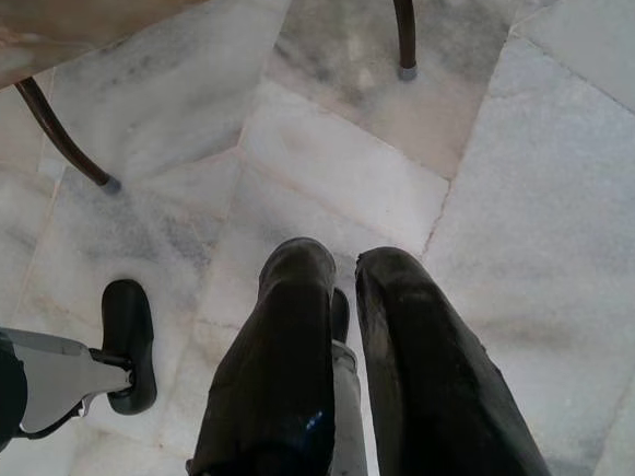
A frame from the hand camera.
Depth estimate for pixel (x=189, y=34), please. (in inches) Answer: 25.9 inches
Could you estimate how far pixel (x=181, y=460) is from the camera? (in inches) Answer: 25.7 inches
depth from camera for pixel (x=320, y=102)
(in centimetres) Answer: 64.3 centimetres
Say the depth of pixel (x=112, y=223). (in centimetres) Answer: 66.6 centimetres
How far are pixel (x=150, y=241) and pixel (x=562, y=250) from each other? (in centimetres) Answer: 59.9 centimetres
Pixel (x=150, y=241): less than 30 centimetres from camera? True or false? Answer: false
